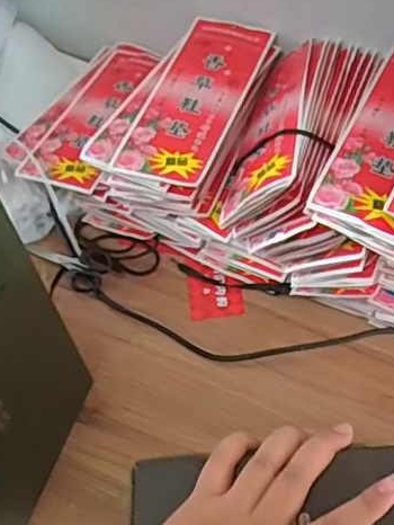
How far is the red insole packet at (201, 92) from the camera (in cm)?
85.0
